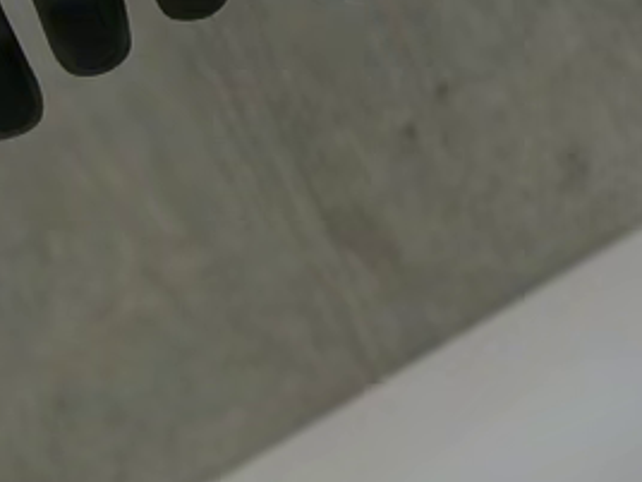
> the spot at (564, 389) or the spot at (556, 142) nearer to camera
The spot at (564, 389)
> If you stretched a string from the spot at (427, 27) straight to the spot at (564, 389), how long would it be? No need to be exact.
31cm
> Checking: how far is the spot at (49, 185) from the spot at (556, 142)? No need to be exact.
37cm
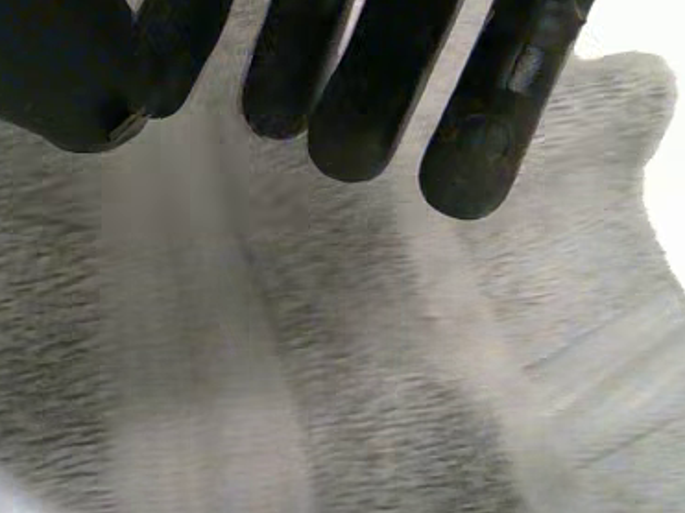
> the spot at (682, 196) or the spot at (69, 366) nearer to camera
The spot at (69, 366)
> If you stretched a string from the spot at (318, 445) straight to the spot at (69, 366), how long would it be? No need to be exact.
6cm
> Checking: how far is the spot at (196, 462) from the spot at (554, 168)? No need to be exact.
18cm
